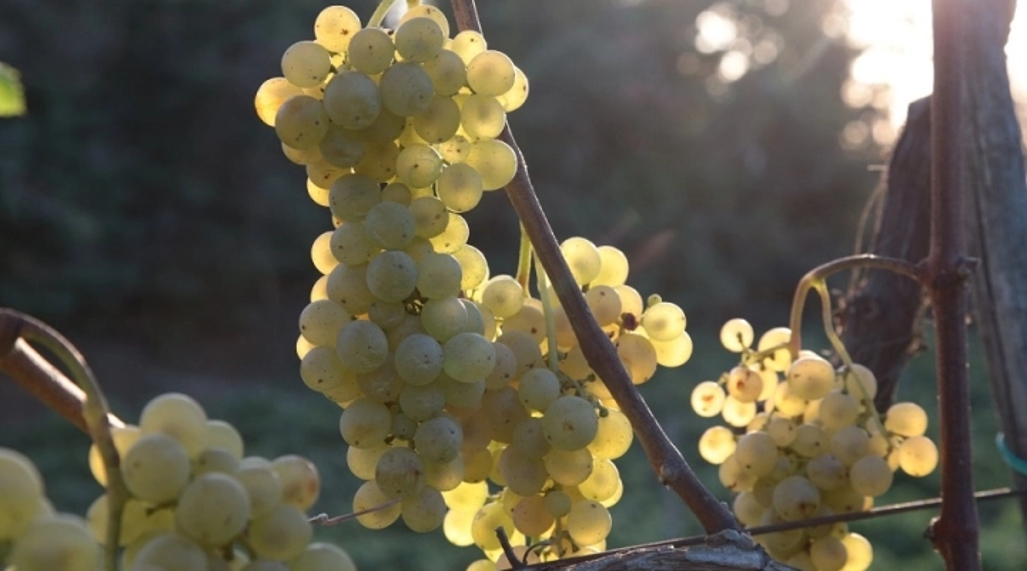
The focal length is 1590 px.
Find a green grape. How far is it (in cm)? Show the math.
Position in the image: (213, 510)
Edge pixels: (183, 534), (241, 486)
Apparent size = √((241 − 183)² + (534 − 486)²) = 75 px
Physical size ≈ 1.5 cm
Distance from the camera = focal length × physical size / apparent size = 1590 × 1.5 / 75 = 31.8 cm
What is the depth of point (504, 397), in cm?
44.8
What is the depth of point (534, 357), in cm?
44.9
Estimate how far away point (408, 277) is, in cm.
42.2
